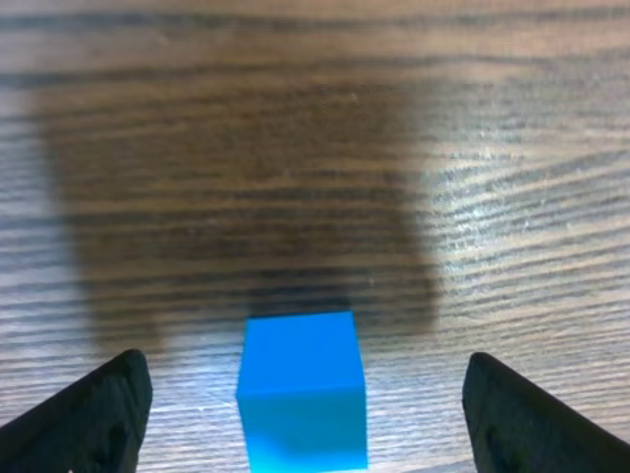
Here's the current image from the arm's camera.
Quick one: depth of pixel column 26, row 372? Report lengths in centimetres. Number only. 11
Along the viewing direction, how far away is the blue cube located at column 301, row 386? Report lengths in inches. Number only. 3
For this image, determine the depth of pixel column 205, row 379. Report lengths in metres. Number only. 0.11
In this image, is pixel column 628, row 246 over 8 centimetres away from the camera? Yes
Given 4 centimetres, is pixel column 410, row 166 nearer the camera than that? No
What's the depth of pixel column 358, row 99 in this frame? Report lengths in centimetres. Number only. 9
